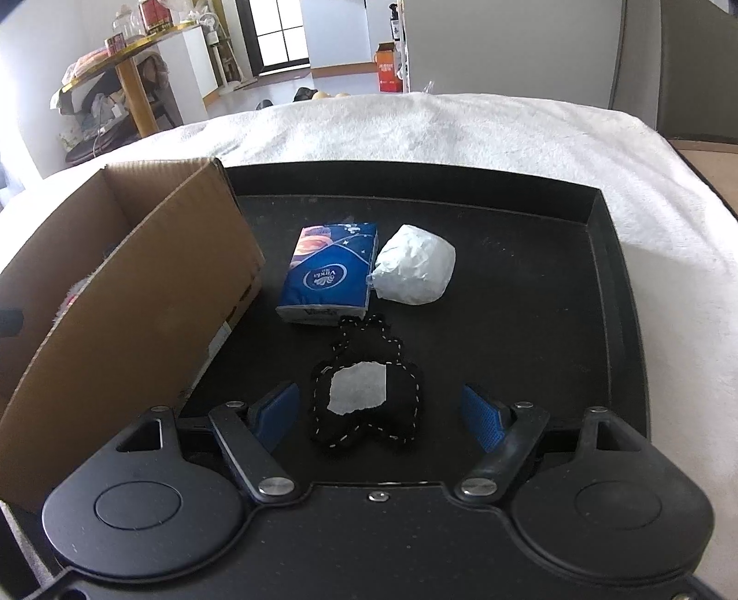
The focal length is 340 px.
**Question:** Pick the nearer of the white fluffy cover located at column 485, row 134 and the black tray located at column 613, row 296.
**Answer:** That would be the black tray.

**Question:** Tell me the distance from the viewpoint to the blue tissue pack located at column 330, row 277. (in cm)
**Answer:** Looks like 17.1 centimeters.

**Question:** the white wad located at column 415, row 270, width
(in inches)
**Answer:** 1.5 inches wide.

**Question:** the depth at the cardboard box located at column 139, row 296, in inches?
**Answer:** It's 4.5 inches away.

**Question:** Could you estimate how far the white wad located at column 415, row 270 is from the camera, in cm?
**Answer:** Its depth is about 16.0 centimeters.

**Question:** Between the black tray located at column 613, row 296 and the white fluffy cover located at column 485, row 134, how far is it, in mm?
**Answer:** Around 243 millimeters, point to point.

